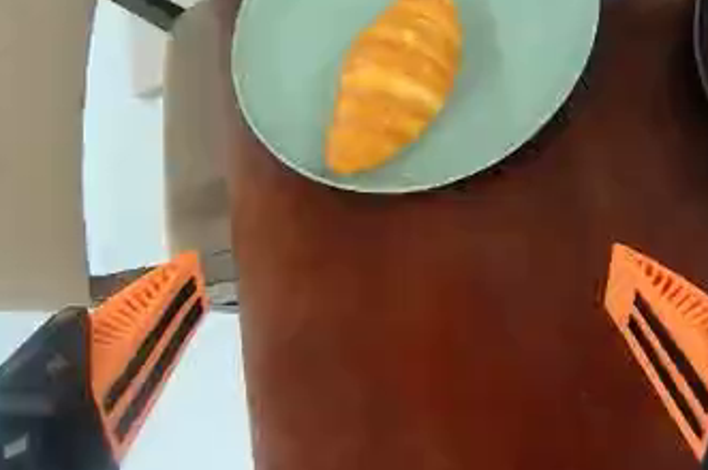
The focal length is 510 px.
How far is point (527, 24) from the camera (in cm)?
33.3
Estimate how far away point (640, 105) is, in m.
0.31
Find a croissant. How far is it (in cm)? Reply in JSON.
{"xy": [396, 77], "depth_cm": 30.5}
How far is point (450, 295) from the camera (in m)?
0.30
